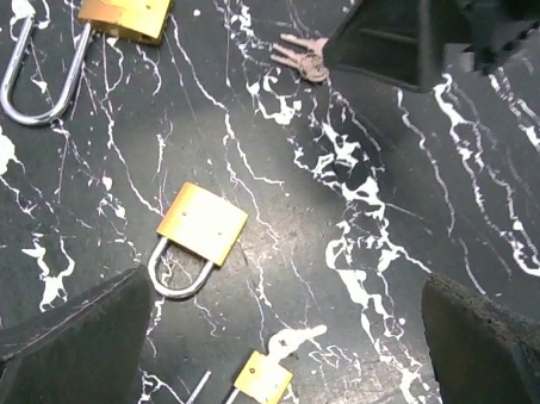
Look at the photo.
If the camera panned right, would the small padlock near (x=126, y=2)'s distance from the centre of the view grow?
yes
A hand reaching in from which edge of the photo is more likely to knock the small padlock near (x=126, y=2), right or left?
left
